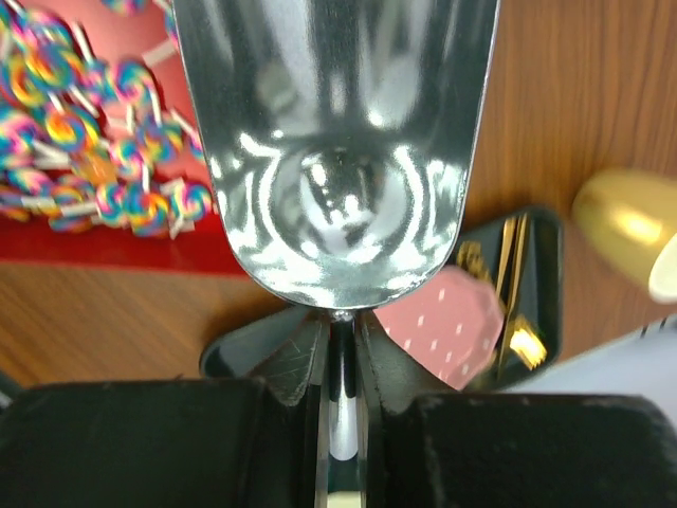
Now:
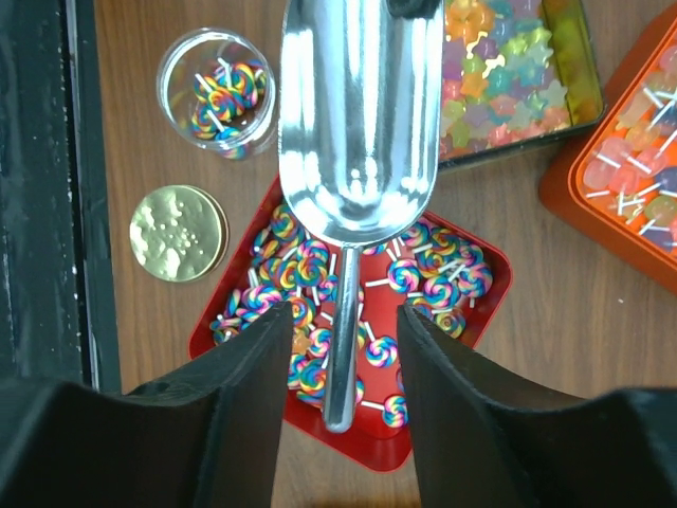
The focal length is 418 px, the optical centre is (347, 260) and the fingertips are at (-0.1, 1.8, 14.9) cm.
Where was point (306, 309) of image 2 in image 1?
[82, 125]
